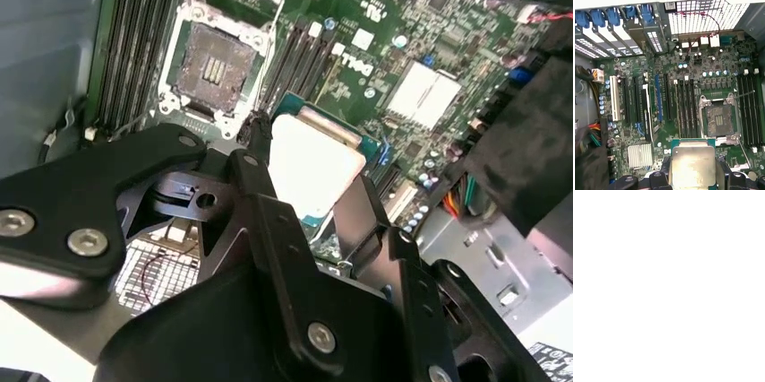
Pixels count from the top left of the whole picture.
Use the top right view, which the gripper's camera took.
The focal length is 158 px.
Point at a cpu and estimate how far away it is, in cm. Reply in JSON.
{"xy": [692, 163], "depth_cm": 15.1}
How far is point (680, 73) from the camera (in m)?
0.31
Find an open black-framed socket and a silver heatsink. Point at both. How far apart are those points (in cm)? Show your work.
Open black-framed socket: at (719, 121), depth ≈ 30.4 cm
Silver heatsink: at (639, 154), depth ≈ 29.5 cm
Difference in the image plane ≈ 16.4 cm
Depth difference = 30.4 - 29.5 = 0.9 cm
Total distance = sqrt(difference in the image plane^2 + depth difference^2) = sqrt(16.4^2 + 0.9^2) = 16.4 cm
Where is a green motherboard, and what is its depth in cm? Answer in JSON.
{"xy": [676, 67], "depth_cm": 31.0}
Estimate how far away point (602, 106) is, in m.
0.30
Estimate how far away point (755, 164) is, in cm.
30.3
